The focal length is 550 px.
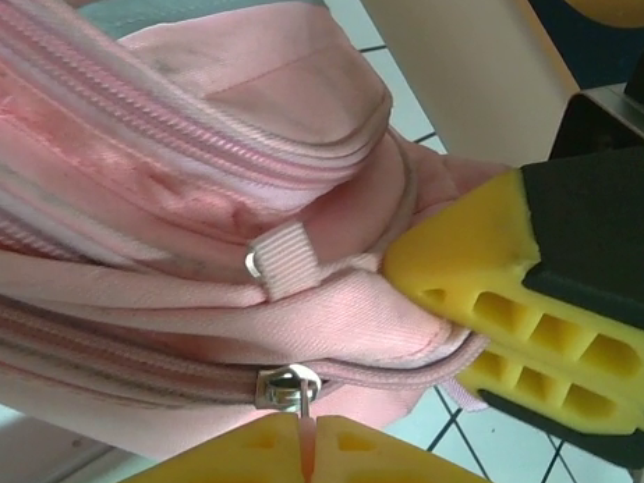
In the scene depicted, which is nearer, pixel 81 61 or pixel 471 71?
pixel 81 61

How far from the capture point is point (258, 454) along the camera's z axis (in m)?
0.076

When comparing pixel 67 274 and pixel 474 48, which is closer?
pixel 67 274

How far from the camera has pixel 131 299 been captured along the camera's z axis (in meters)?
0.096

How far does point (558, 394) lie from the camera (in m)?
0.126

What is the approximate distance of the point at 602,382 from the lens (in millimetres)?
117

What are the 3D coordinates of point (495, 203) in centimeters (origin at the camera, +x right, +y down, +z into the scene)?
(3.9, -0.9, 12.8)

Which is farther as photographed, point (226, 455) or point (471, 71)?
point (471, 71)

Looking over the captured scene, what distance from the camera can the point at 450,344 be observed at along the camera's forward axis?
0.410 ft

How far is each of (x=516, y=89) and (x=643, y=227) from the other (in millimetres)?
502

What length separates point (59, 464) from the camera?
0.234 meters

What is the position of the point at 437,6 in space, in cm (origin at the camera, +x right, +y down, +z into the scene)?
(12.1, -24.9, 58.9)

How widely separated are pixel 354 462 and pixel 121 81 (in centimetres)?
7.4

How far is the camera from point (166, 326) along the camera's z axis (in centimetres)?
9.8

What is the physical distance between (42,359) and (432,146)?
480mm

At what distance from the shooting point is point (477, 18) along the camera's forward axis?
57.3cm

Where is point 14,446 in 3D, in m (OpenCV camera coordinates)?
(-0.131, 0.087, 0.226)

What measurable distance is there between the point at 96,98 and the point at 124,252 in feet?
0.094

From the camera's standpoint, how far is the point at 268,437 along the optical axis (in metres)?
0.082

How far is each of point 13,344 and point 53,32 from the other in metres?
0.060

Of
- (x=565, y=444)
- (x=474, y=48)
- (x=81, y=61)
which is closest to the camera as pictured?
(x=81, y=61)

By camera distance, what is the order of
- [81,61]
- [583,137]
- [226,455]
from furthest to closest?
[583,137] → [81,61] → [226,455]

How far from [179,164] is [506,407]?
0.319 feet
